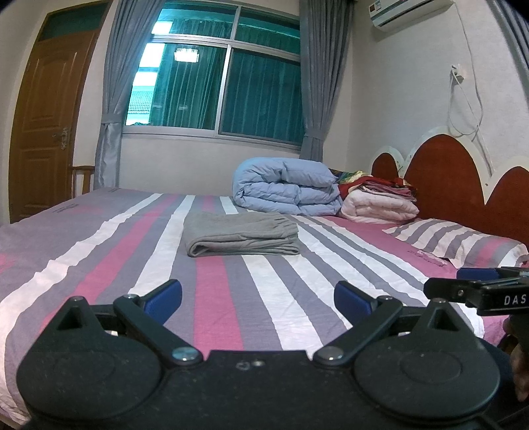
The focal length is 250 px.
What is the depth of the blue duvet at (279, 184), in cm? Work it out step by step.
True size ~ 52.7 cm
Endpoints: (233, 181), (338, 190)
Size in pixels = sqrt((338 - 233)**2 + (190 - 181)**2) = 105 px
Distance = focal length * true size / size in pixels = 250 * 52.7 / 105 = 125.5 cm
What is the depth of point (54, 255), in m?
0.370
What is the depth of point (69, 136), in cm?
145.6
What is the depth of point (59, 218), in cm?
59.3
